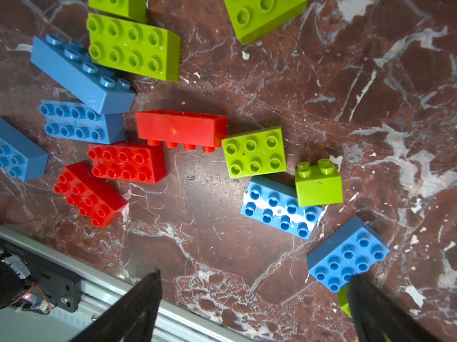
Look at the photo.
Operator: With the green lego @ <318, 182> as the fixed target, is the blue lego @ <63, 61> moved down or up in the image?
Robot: Down.
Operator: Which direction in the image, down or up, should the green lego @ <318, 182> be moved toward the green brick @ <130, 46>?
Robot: Up.
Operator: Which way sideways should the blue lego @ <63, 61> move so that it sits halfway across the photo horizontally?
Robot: Right.
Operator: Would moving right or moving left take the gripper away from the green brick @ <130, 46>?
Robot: Right.
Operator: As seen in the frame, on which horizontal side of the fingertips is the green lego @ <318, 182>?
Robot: Right.
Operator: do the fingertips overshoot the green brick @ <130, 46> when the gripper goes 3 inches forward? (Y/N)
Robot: N.
